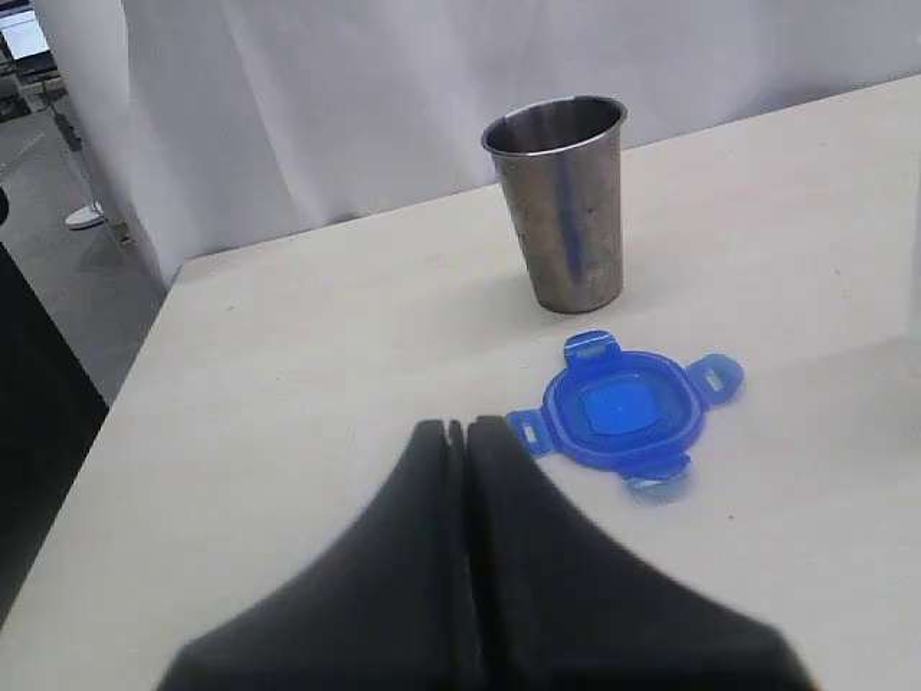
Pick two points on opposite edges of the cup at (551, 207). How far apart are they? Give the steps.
Physical span ≈ 13.6 cm
Edges: (550, 308), (554, 99)
Apparent span = √((554 - 550)² + (308 - 99)²) = 209 px
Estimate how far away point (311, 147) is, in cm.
66.6
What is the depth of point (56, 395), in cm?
54.8
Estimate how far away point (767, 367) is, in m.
0.386
